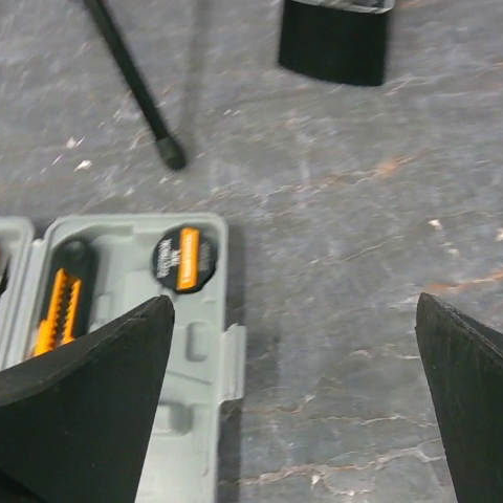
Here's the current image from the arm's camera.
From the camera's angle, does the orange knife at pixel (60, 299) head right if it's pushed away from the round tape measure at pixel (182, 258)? No.
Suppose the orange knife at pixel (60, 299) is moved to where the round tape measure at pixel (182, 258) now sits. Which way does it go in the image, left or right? Right.
